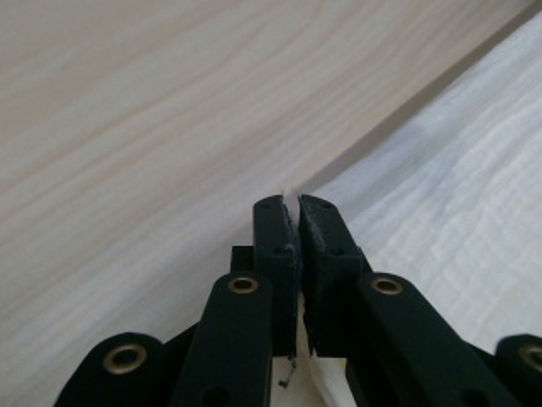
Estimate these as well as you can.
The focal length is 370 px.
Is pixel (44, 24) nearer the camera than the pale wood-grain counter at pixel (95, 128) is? No
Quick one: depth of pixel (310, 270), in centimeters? Looks like 8.8 cm.
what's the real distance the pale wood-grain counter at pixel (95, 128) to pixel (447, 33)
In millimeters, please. Just about 217 mm.
